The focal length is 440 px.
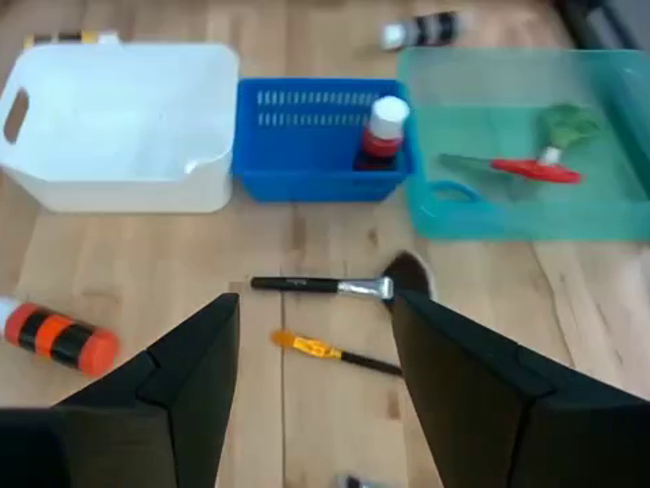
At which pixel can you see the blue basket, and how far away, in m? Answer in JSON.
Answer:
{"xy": [301, 100], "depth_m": 0.430}

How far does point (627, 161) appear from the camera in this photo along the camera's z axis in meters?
0.47

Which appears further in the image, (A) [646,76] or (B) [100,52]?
(A) [646,76]

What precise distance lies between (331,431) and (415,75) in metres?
0.35

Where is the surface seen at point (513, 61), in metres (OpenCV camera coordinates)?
(0.188, -0.182, 0.456)

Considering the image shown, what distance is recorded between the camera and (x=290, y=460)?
1.010 feet

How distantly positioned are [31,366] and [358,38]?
0.48m

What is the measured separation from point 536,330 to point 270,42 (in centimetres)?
41.7

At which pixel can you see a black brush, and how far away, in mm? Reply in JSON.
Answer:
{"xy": [327, 283], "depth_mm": 367}

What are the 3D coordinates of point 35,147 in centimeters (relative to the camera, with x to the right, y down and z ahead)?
(-27.1, -9.1, 38.9)

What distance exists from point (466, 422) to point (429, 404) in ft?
0.06

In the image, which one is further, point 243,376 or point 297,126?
point 297,126

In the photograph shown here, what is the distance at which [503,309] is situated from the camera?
381 millimetres

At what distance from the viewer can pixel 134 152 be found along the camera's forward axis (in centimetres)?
42.1

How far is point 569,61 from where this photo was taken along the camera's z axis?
1.512 feet

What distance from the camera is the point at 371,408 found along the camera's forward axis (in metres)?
0.33

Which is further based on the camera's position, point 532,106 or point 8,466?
point 532,106

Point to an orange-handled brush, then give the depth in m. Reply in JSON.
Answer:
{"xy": [320, 349], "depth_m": 0.343}

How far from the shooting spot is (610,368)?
36.6 cm

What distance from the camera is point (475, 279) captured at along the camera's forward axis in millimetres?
392
